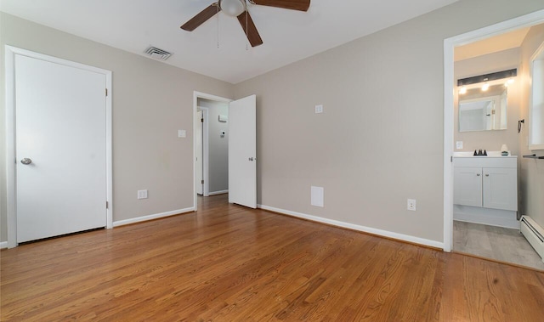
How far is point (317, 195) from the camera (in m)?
3.104
